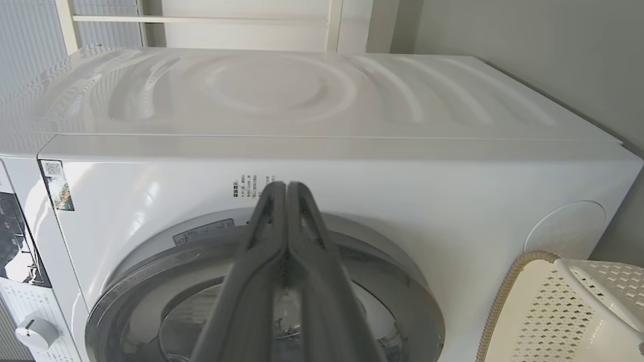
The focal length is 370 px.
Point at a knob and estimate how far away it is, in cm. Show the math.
Pixel: (36, 331)
Opposite edges: (23, 320), (51, 345)
Size in the image = sqrt((51 - 23)^2 + (345 - 320)^2) = 38 px
True size ≈ 4.7 cm
Depth = focal length * true size / size in the image = 370 * 4.7 / 38 = 45.8 cm
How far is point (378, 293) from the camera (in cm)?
41.0
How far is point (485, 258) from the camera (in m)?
0.436
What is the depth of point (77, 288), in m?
0.433
